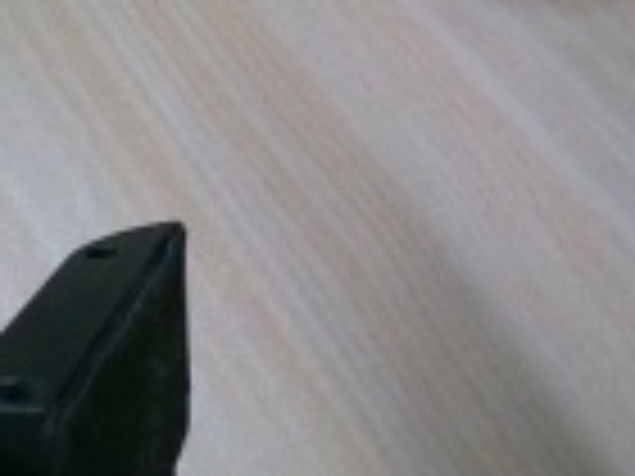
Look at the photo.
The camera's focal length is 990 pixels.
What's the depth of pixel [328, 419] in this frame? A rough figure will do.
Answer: 6 inches
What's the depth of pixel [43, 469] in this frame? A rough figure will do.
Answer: 3 inches
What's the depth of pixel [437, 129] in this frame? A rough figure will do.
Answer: 7 inches
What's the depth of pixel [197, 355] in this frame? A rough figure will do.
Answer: 7 inches
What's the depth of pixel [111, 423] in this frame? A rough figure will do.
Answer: 3 inches
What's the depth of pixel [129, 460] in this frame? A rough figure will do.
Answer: 3 inches
